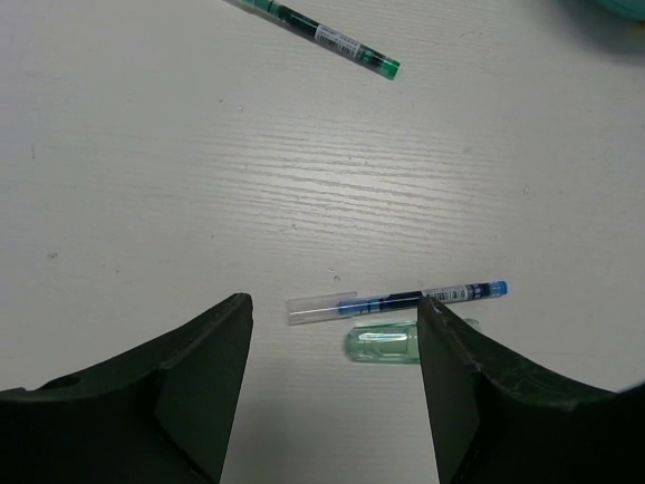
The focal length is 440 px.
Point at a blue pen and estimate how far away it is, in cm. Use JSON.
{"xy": [340, 306], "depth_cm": 27.2}
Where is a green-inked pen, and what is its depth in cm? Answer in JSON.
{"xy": [346, 47], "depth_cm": 28.5}
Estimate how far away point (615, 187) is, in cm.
30.5
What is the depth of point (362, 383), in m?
0.272
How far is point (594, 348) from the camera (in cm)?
29.3
